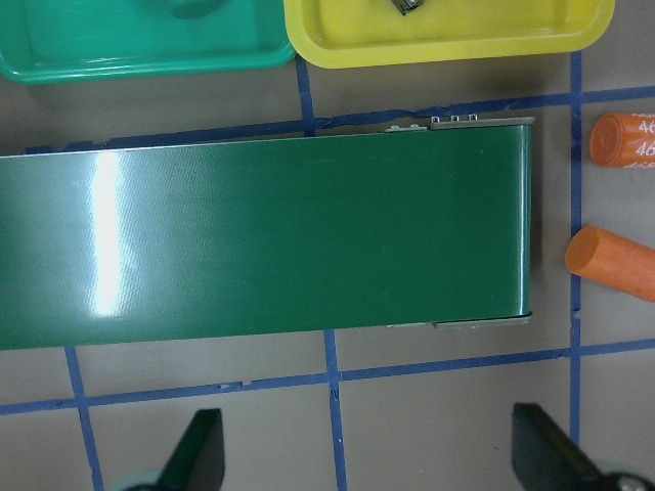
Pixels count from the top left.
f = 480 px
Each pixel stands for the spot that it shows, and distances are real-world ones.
Between the spot at pixel (x=158, y=39) and the spot at pixel (x=305, y=171), what's the distance? Tell me briefly.
Answer: ~7.0 in
Say the depth of the spot at pixel (x=28, y=470). Tell me briefly.
Answer: Maybe 18.8 in.
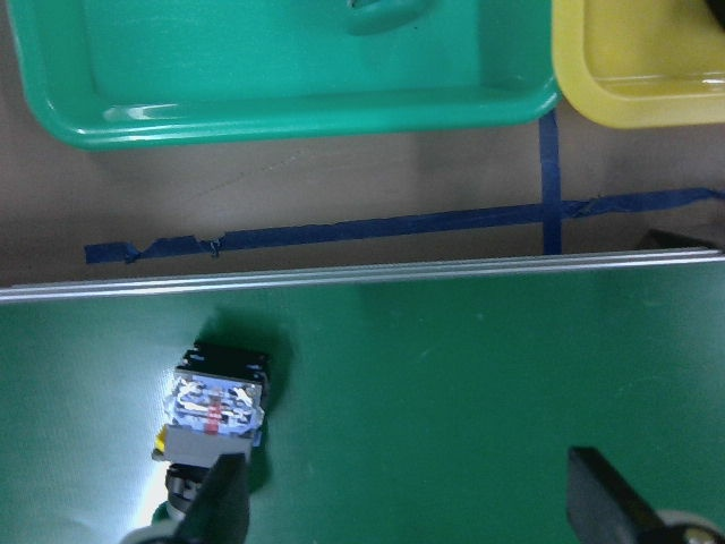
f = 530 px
Between the spot at pixel (x=13, y=445) and the spot at pixel (x=373, y=380), what's the distance? Tell me briefly.
Answer: ~6.3 in
Say the depth of the spot at pixel (x=373, y=380). Tell me briefly.
Answer: Maybe 8.9 in.
